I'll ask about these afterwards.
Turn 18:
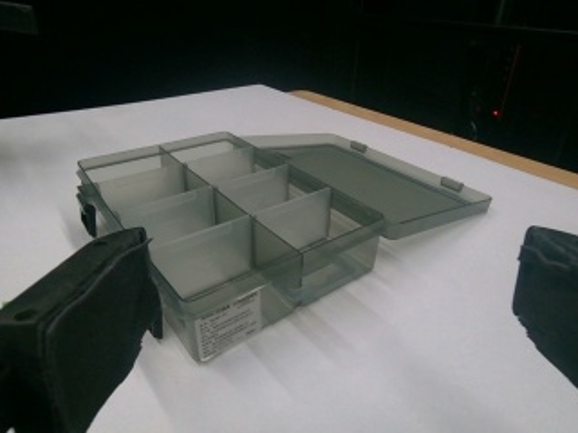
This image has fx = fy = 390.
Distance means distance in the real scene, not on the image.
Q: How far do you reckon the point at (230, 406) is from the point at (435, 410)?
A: 3.6 inches
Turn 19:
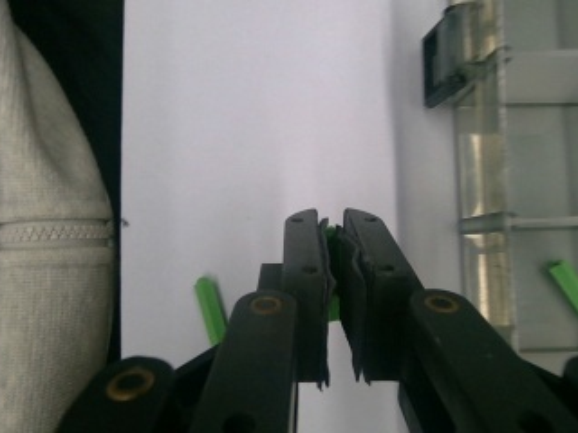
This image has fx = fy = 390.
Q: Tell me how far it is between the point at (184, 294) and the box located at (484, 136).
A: 4.7 inches
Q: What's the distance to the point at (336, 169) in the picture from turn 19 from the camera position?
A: 6.0 inches
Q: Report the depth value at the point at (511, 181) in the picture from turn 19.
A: 5.9 inches
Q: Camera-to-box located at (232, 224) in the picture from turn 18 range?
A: 8.9 inches
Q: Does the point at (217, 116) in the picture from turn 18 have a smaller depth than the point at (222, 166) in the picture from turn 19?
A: No
